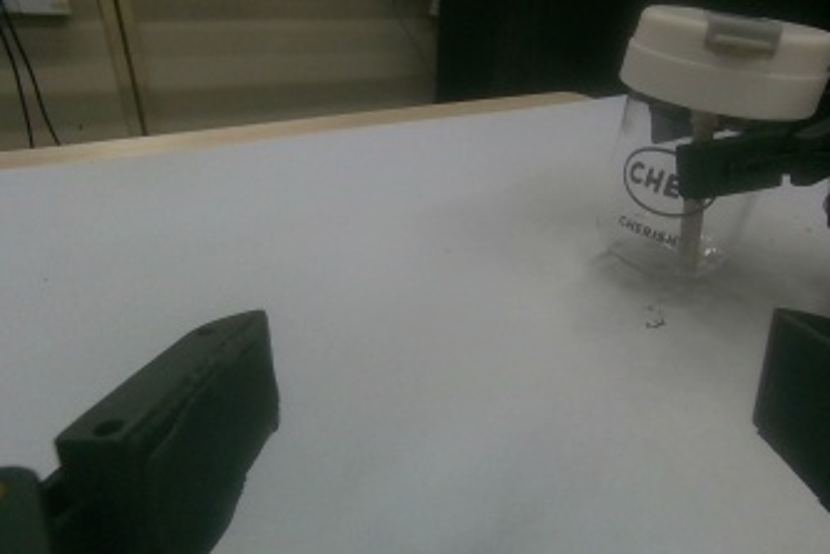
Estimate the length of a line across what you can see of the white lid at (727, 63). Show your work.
True size ~ 7.8 cm
Endpoints: (630, 49), (826, 79)
Size in pixels = sqrt((826 - 630)**2 + (79 - 49)**2) = 198 px
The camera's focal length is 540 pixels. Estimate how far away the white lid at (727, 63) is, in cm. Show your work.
Distance from the camera = focal length * true size / size in pixels = 540 * 7.8 / 198 = 21.3 cm
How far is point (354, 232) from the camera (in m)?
0.307
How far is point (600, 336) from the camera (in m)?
0.248
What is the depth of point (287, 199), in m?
0.331
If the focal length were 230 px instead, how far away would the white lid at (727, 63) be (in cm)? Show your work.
Distance from the camera = focal length * true size / size in pixels = 230 * 7.8 / 198 = 9.1 cm
